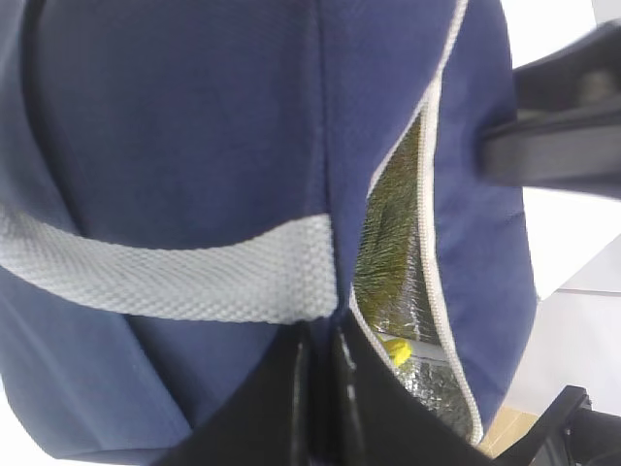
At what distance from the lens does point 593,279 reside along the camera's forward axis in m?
1.035

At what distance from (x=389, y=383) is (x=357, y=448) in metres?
0.020

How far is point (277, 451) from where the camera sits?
0.062 m

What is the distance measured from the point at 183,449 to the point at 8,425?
0.795ft

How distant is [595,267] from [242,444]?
1140 mm

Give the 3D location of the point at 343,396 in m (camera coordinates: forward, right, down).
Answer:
(0.080, 0.005, 0.030)

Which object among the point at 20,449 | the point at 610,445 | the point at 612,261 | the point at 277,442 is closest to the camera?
the point at 277,442

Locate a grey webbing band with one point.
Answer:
(194,277)

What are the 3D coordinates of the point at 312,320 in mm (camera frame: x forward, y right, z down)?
(105, 1, 23)

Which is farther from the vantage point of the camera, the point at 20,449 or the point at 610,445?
the point at 610,445

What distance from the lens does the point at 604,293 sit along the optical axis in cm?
102.0

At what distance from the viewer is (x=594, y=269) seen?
1.026 metres

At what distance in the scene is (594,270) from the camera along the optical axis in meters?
1.026

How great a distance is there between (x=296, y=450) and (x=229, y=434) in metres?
0.010

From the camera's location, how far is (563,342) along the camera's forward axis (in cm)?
114.3

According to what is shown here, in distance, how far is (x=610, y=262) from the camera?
99.1 centimetres

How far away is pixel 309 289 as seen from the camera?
100mm
